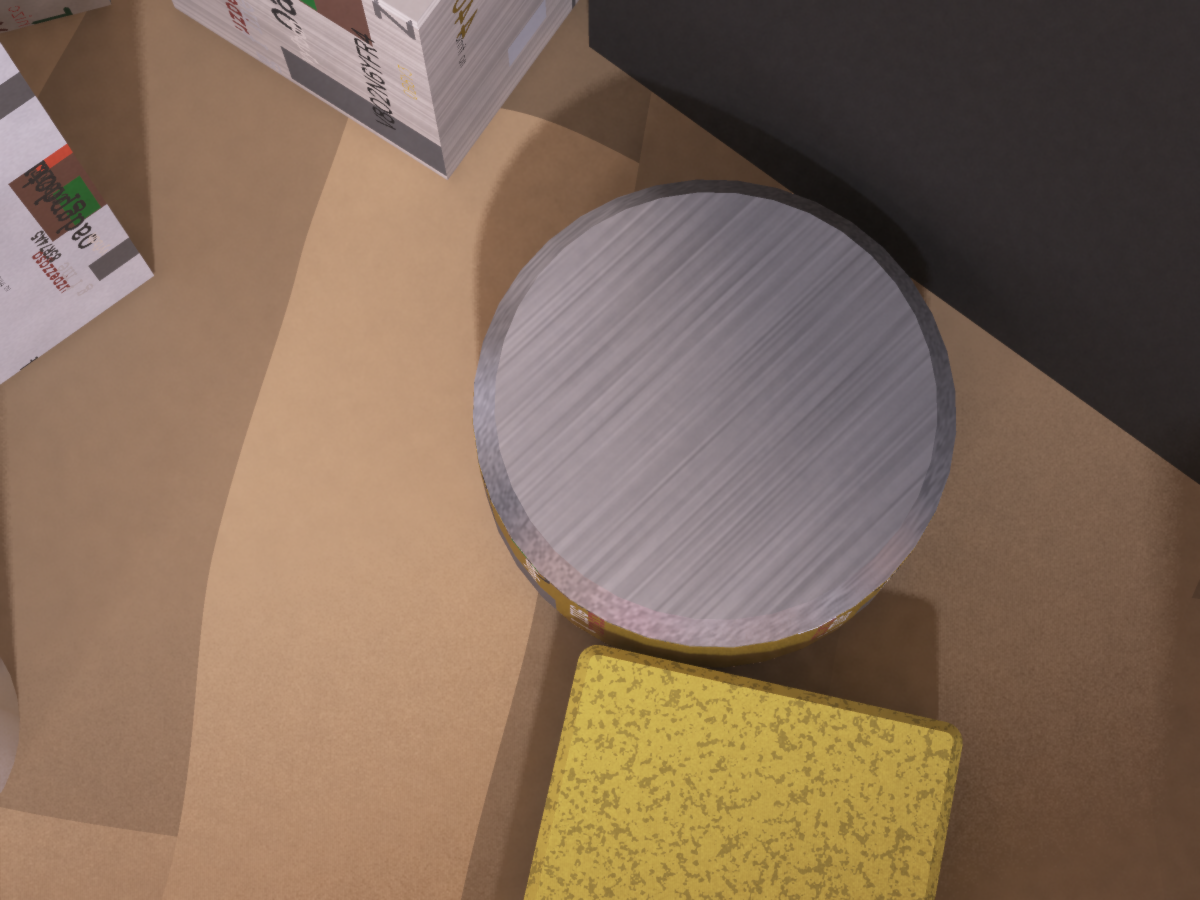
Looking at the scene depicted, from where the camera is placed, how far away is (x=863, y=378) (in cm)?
35.0

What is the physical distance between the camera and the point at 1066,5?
10.77 inches

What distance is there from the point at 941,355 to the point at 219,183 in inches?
5.74

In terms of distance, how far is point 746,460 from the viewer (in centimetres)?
34.7

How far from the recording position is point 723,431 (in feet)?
1.142

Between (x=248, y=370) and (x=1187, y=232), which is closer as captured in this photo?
(x=1187, y=232)

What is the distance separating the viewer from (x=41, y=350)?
0.385 m

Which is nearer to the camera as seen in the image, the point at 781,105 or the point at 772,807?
the point at 772,807

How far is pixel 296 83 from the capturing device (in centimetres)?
39.9

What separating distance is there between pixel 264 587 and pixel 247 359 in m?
0.045

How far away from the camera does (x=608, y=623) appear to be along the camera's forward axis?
0.345 metres

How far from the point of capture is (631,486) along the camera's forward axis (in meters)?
0.346

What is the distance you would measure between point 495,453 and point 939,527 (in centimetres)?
8.9

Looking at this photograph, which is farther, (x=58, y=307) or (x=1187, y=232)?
(x=58, y=307)

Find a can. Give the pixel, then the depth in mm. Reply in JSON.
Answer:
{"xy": [712, 421], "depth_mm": 348}

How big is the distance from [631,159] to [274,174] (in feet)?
0.231

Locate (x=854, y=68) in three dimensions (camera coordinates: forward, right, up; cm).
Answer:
(33.2, 4.2, 6.3)

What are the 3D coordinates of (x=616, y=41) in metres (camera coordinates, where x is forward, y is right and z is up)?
(0.391, 0.003, 0.079)
